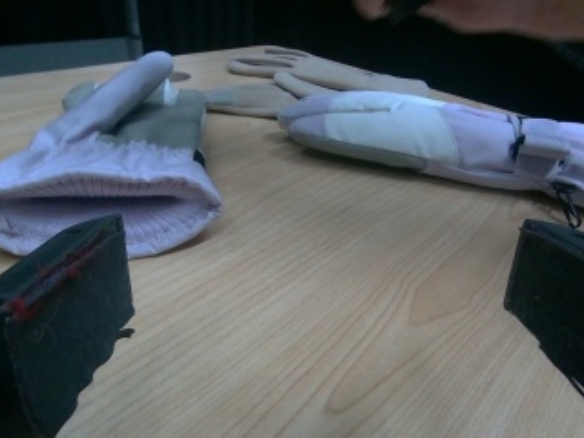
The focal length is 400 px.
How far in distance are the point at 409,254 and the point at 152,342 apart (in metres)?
0.137

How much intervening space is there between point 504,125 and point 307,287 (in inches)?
7.52

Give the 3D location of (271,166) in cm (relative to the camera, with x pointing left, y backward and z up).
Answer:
(1.6, -28.8, 3.8)

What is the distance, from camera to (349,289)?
0.189 meters

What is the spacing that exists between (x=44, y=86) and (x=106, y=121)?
225mm

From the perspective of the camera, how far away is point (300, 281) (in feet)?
0.625

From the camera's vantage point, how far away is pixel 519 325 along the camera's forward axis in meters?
0.179

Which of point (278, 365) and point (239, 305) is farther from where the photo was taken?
point (239, 305)

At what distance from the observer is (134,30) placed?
1.054 m

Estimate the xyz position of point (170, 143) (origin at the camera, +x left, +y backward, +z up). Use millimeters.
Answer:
(74, -238, 46)

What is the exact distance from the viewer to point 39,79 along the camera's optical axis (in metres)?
0.416

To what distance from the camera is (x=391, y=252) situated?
216 mm

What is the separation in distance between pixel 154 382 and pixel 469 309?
0.140 m

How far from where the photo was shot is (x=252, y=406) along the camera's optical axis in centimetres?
13.6

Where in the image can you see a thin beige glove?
[305, 77]

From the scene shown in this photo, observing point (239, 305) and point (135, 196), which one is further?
point (135, 196)

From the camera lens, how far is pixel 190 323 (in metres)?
0.163
